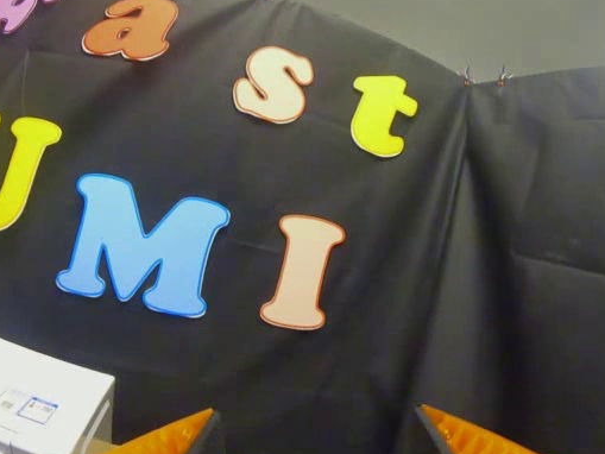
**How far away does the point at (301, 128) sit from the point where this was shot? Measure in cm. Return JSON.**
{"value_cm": 83.8}

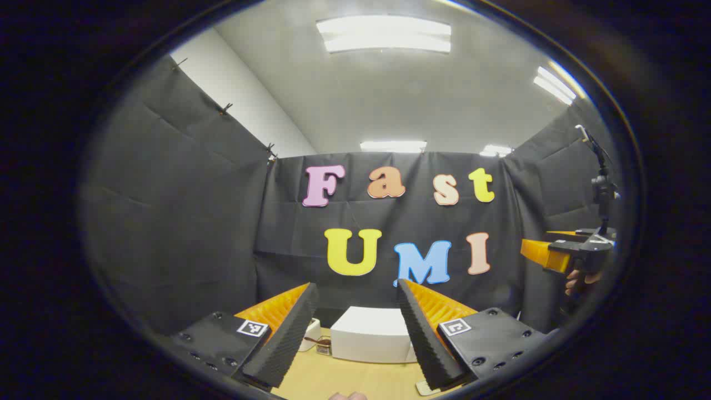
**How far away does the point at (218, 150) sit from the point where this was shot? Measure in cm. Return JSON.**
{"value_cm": 80.0}

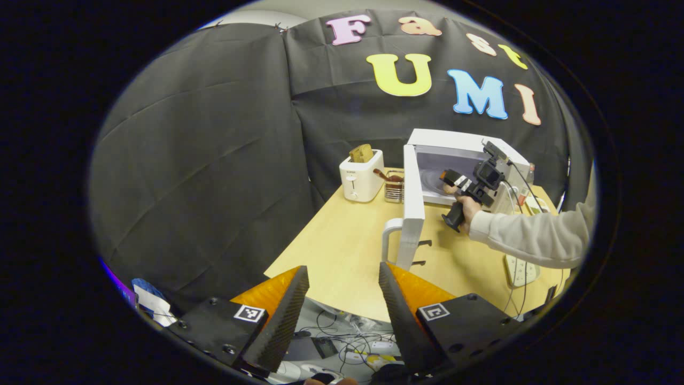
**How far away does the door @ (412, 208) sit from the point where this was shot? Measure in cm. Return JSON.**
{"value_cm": 25.9}

